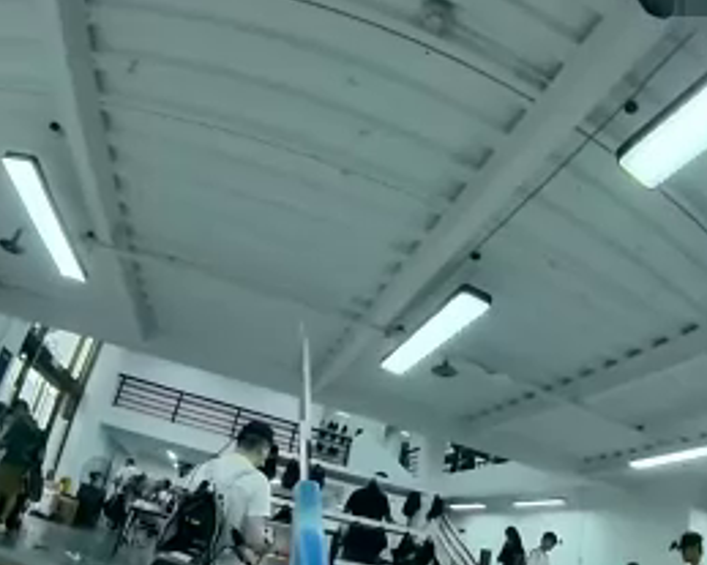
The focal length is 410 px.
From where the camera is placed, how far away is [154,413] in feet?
15.454

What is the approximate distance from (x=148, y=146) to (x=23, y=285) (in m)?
2.658

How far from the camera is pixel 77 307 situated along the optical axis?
3.580m

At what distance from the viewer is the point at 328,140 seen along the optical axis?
1952 millimetres

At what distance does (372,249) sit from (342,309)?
2.444 feet

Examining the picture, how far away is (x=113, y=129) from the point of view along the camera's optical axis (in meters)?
1.974

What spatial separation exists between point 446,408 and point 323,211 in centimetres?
287.0

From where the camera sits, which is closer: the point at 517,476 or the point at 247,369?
the point at 247,369

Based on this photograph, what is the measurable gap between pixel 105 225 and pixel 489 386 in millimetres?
3367

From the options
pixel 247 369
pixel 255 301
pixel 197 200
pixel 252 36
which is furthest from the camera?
pixel 247 369

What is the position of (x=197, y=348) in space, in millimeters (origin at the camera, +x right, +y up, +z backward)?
(-1547, -607, -3912)

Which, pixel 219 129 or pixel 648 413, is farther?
pixel 648 413

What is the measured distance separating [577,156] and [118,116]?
6.896 ft

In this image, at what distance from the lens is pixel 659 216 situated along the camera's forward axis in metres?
1.880

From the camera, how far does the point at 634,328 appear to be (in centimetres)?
259.4

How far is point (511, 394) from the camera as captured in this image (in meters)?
3.770

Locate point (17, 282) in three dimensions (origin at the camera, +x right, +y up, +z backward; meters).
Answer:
(-3.283, 0.205, -3.413)

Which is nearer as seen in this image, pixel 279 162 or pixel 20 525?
pixel 279 162

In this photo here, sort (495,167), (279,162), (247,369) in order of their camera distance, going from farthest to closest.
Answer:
(247,369)
(279,162)
(495,167)

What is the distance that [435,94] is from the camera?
1.689 m

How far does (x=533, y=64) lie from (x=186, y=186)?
178.1 centimetres

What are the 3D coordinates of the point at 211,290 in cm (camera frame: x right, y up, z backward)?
(-110.3, -3.3, -316.6)

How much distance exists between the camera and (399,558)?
3066 mm
